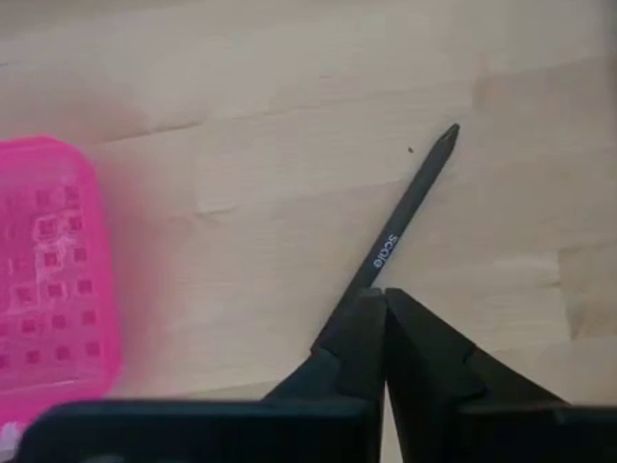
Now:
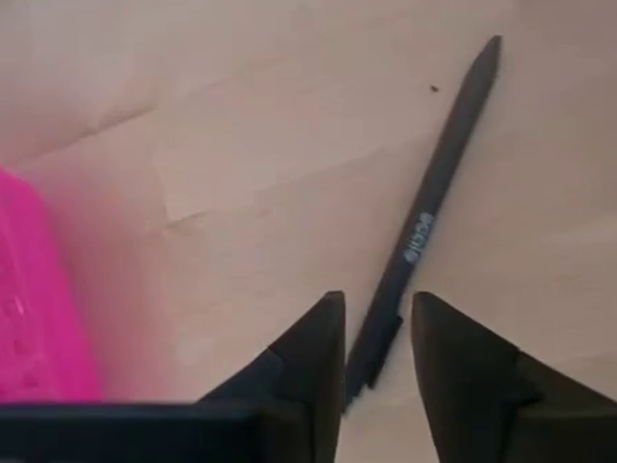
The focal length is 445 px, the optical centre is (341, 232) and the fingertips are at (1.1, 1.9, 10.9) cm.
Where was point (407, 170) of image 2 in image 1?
[383, 202]
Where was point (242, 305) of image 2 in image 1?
[247, 284]
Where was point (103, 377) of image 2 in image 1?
[122, 326]
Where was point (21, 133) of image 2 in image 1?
[84, 123]
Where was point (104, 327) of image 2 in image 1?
[130, 285]
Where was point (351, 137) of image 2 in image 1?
[347, 172]
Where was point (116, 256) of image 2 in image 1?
[149, 231]
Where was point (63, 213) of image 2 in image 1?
[109, 192]
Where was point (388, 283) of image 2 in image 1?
[358, 280]
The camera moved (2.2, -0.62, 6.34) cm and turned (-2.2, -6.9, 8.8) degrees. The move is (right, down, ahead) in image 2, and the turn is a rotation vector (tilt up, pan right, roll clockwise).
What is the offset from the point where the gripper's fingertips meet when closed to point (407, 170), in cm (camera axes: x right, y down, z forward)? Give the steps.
Match in image 1: (383, 202)
Lens distortion: small
With the camera's turn undone = (383, 202) rotated by (2.2, 6.9, -8.8) degrees = (431, 174)
Shift in x = 431 − 407 = 24 px
Pixels from centre = 431 − 341 = 90 px
Depth = (focal length × move right − pixels from centre × move ahead) / shift = (445 × 2.2 − 90 × 6.34) / 24 = (979 − 570.6) / 24 = 408.4 / 24 = 17.0 cm
Right of the camera = (x − centre x) × depth / focal length = (407 − 341) × 17.0 / 445 = 2.5 cm
Down from the camera = (y − centre y) × depth / focal length = (170 − 232) × 17.0 / 445 = -2.4 cm
From the fingertips = (right, down, depth) − fingertips = (2.5, -2.4, 17.0) − (1.1, 1.9, 10.9) = (1.4, -4.3, 6.1) cm
Would closing now pinch that exact spot? no
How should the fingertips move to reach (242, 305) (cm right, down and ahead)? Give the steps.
Match in image 1: (247, 284)
Lens distortion: small
With the camera's turn undone = (247, 284) rotated by (2.2, 6.9, -8.8) degrees = (309, 275)
Shift in x = 309 − 242 = 67 px
Pixels from centre = 309 − 341 = -32 px
Depth = (focal length × move right − pixels from centre × move ahead) / shift = (445 × 2.2 − (-32) × 6.34) / 67 = (979 − (-202.88)) / 67 = 1181.88 / 67 = 17.6 cm
Right of the camera = (x − centre x) × depth / focal length = (242 − 341) × 17.6 / 445 = -3.9 cm
Down from the camera = (y − centre y) × depth / focal length = (305 − 232) × 17.6 / 445 = 2.9 cm
From the fingertips = (right, down, depth) − fingertips = (-3.9, 2.9, 17.6) − (1.1, 1.9, 10.9) = (-5.0, 1.0, 6.7) cm
Would closing now pinch that exact spot? no
